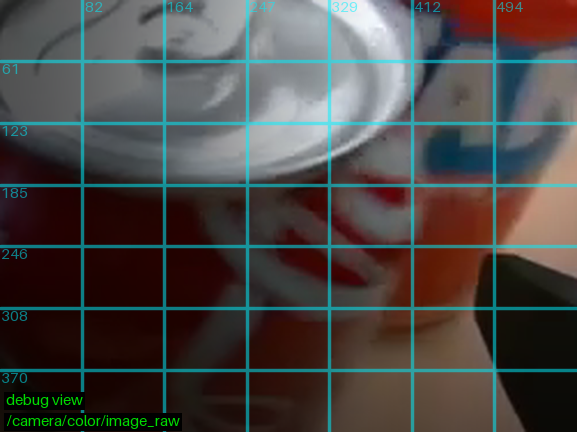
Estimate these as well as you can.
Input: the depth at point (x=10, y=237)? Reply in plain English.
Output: Depth: 7.4 cm.
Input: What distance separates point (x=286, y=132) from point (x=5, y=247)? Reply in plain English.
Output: Roughly 3.1 cm in a straight line.
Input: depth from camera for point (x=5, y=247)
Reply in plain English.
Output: Approximately 7.5 cm.
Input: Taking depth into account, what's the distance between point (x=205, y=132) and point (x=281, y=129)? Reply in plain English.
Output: Best guess: 0.7 cm.
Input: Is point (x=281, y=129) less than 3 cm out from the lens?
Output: No
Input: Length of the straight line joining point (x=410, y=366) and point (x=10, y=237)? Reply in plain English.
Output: They're about 14.5 cm apart.
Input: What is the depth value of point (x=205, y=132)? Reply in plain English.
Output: Looks like 7.1 cm.
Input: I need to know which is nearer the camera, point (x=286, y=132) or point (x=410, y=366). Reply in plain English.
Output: Point (x=286, y=132), by the look of it.
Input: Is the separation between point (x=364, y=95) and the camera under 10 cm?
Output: Yes
